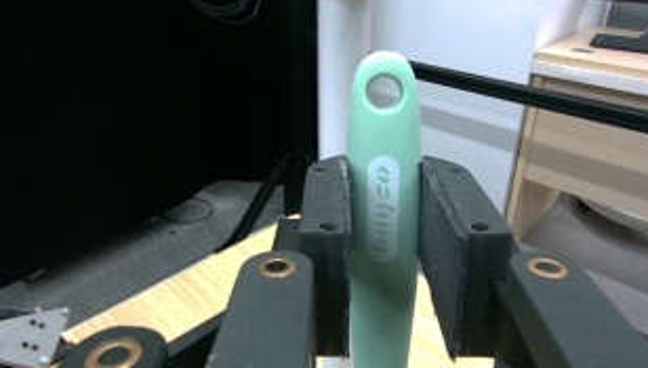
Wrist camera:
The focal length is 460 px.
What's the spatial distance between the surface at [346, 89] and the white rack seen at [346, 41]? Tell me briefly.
Roughly 0.02 m.
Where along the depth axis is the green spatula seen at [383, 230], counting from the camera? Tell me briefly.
0.11 m, roughly.
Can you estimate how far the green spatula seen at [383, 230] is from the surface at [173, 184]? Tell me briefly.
approx 1.89 m
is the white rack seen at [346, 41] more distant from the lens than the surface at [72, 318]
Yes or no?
No.
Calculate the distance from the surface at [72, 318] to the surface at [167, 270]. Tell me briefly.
They're about 0.33 m apart.
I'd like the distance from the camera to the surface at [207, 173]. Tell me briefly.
The camera is 2.01 m from the surface at [207, 173].
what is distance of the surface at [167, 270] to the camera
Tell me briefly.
1.71 m, roughly.
